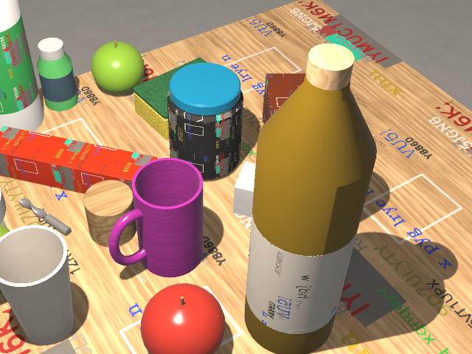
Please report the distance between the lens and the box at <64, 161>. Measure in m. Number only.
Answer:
0.742
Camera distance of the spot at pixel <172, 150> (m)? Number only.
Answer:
0.774
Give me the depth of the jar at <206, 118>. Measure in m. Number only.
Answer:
0.714
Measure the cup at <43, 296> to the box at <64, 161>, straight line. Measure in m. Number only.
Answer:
0.216
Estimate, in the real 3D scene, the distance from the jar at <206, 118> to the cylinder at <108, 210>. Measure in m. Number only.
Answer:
0.142
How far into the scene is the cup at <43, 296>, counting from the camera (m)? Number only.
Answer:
0.563
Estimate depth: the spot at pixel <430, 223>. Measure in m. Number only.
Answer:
0.750
